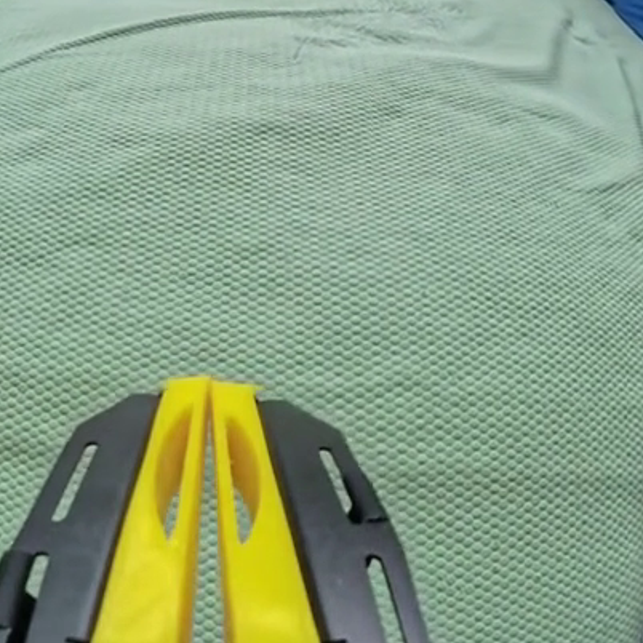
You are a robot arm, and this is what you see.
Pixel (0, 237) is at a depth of 29.1 cm.
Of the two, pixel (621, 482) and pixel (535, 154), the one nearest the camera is pixel (621, 482).
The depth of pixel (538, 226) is 38.7 cm.
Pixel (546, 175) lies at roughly 43.0 cm from the camera.
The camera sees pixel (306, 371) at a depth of 29.1 cm.
